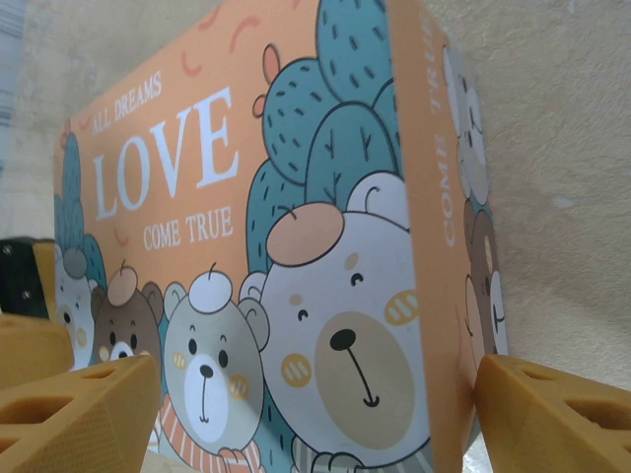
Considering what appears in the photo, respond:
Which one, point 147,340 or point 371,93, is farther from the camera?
point 147,340

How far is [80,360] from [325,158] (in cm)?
14.9

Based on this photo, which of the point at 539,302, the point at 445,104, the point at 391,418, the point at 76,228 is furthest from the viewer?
the point at 76,228

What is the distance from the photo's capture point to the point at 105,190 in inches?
5.87

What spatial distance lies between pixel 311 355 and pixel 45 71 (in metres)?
0.46

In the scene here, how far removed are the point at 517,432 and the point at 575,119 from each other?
91 millimetres

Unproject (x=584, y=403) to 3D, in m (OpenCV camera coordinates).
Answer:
(0.051, 0.032, 0.072)

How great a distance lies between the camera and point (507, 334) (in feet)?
0.41

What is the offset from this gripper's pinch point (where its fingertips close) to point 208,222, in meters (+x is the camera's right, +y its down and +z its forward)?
(-0.030, -0.037, 0.015)

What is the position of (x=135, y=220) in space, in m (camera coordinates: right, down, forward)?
(-0.062, -0.005, 0.134)

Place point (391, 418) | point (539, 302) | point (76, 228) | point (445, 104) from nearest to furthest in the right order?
point (391, 418), point (445, 104), point (539, 302), point (76, 228)

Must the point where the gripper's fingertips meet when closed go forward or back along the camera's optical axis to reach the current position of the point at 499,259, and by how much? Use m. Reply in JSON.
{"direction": "forward", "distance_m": 0.034}

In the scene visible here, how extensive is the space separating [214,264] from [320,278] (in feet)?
0.12

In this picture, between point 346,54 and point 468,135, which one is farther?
point 468,135

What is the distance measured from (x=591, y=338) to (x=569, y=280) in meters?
0.02

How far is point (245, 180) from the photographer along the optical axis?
9.9cm

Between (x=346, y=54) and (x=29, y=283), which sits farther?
(x=29, y=283)

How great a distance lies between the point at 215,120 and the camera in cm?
10.6

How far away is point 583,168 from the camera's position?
0.11 metres

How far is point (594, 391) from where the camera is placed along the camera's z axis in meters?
0.07

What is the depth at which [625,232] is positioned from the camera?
10.7 centimetres

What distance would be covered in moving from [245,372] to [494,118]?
0.367 feet

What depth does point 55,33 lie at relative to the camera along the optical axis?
1.267 ft

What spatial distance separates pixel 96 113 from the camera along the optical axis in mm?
154

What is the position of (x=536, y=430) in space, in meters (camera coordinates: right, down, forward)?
(0.041, 0.036, 0.070)

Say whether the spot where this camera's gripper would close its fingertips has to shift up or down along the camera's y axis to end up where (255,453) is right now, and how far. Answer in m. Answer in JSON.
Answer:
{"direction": "down", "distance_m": 0.022}

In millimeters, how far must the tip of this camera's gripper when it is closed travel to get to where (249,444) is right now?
27
